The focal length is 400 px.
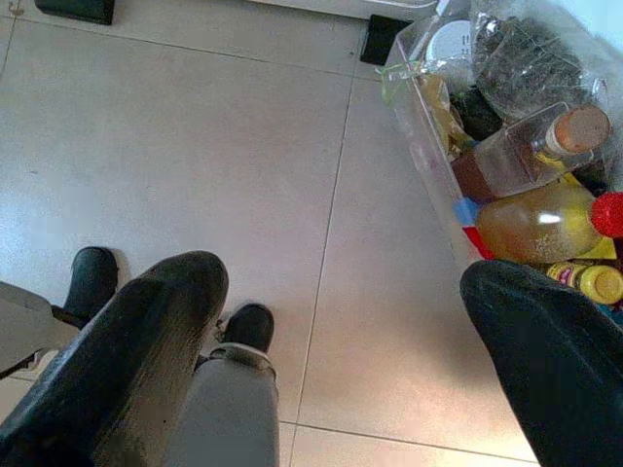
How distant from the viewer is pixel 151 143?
637 mm

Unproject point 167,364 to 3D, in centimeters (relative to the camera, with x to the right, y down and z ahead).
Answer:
(-2.5, 2.4, 6.9)

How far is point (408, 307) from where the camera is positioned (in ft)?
2.104

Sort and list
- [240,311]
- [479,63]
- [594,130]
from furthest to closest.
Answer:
[240,311] > [479,63] > [594,130]

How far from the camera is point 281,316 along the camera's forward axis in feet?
2.069

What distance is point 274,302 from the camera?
63.2 centimetres

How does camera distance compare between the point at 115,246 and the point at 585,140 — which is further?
the point at 115,246

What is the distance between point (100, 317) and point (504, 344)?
0.079 metres

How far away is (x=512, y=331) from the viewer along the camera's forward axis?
0.079 m

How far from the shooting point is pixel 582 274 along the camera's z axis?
29.0 cm

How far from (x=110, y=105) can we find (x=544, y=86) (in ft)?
2.002

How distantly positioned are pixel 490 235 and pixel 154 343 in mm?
354

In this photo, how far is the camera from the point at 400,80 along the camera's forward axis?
50.9cm

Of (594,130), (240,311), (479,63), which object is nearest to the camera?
(594,130)

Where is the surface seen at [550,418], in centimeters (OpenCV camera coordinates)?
(4.3, 3.4, 7.1)

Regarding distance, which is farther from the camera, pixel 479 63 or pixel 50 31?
pixel 50 31

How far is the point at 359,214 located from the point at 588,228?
1.219 feet

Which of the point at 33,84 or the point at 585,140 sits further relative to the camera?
the point at 33,84

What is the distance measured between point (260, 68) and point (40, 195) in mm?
406

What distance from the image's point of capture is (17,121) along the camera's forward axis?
63.3 cm

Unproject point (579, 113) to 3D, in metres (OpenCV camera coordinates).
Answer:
(0.187, -0.081, 0.274)

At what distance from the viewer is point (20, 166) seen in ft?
2.053

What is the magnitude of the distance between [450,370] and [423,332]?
0.245ft
